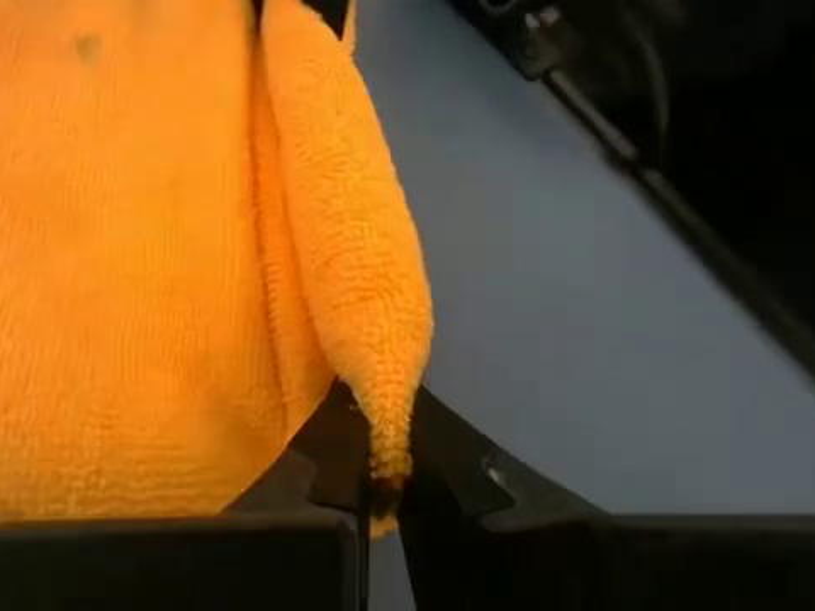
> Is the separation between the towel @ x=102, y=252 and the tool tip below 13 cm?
Yes
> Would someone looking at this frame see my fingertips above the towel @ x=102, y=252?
No
